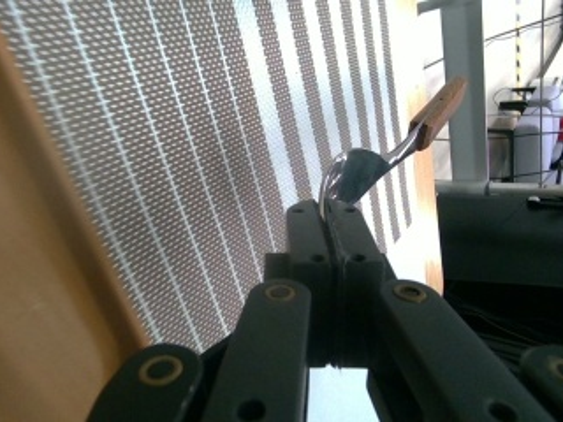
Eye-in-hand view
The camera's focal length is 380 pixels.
more remote of the spot at (287, 169) and the spot at (14, 303): The spot at (287, 169).
the spot at (14, 303)–the spot at (127, 266) distance: 0.031 m.
farther of the spot at (328, 153) and the spot at (80, 331): The spot at (328, 153).
sensor-to-spot at (468, 238) distance: 2.457 m.
the spot at (175, 326) range from camera: 0.132 m.
the spot at (127, 266) depth estimate: 0.117 m.
point-to-point distance the spot at (328, 153)–the spot at (468, 238): 2.566 m.
